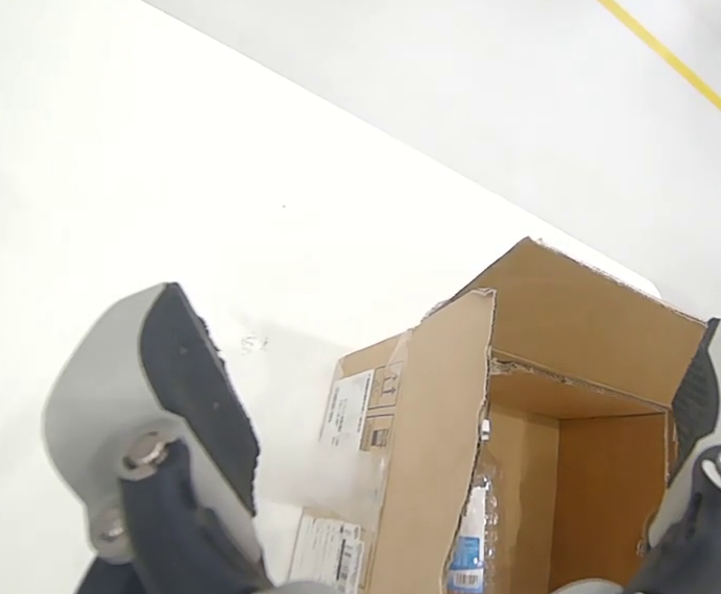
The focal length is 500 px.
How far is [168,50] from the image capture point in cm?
50.6

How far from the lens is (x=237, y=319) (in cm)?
47.4

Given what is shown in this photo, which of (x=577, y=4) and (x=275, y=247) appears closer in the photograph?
(x=275, y=247)

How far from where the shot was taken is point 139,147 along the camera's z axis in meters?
0.474

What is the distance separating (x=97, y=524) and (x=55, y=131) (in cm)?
45.4

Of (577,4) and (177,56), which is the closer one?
(177,56)

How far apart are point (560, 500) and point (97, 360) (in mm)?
574

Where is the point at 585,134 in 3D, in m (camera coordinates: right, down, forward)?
(0.817, -0.598, 1.709)

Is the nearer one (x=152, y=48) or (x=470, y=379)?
(x=470, y=379)

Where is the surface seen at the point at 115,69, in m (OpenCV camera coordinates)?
(-0.219, -0.205, 0.482)

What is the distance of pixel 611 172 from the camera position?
5.651ft

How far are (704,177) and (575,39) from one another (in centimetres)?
87.5

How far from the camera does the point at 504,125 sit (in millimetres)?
1538

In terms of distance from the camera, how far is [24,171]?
17.13 inches

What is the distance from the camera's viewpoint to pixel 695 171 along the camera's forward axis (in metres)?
1.982

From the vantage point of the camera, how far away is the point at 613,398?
0.431 metres

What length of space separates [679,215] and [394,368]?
2008 mm
